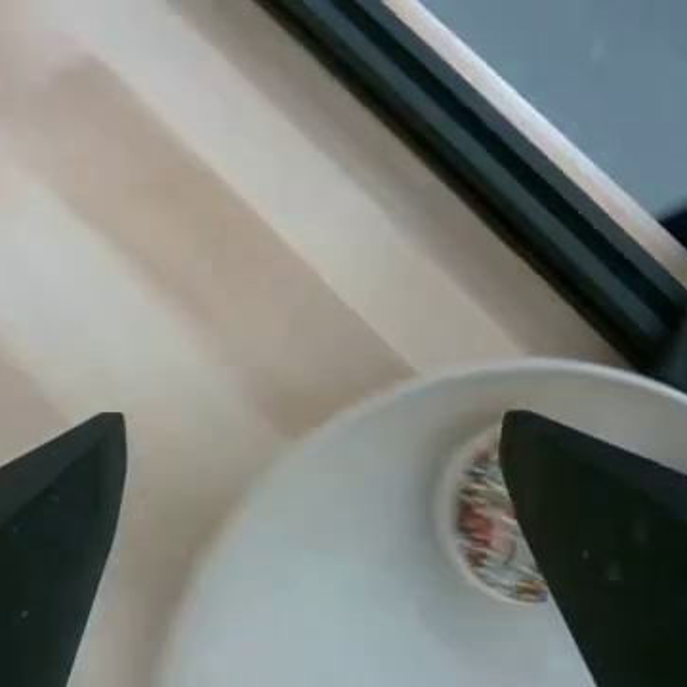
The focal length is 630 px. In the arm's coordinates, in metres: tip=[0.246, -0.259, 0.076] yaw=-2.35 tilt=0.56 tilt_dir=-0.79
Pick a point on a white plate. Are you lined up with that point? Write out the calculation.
White plate: pixel (331, 602)
Going straight down, the gripper lands at: (309, 452)
Error right in the picture ~ 0.007 m
Error up in the picture ~ -0.041 m
Picture right, in the arm's axes = (cos(yaw), sin(yaw)) = (cos(-2.35), sin(-2.35)) = (-0.703, -0.711)
Picture up, in the arm's axes = (-sin(yaw), cos(yaw)) = (0.711, -0.703)
Move = error right * picture right + error up * picture up = 0.007 * (-0.703, -0.711) + (-0.041) * (0.711, -0.703) = (-0.034, 0.024) m
Target = tip + move = (0.246, -0.259) + (-0.034, 0.024) = (0.212, -0.235) m
Length of the move = sqrt((-0.034)**2 + 0.024**2) = 0.042 m
Lined up (within 0.02 m)? 0.042 >= 0.02, so no
